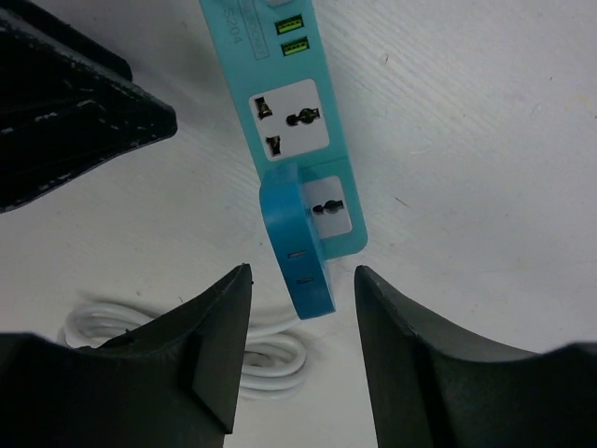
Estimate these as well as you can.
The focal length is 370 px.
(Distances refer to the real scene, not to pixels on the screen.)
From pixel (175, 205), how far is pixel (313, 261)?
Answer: Roughly 5.0 inches
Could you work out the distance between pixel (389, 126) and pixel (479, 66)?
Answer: Roughly 2.2 inches
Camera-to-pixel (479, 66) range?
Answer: Roughly 7.6 inches
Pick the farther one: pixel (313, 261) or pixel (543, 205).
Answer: Pixel (543, 205)
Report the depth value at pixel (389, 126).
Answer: Roughly 8.2 inches
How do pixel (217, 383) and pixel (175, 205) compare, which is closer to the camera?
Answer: Pixel (217, 383)
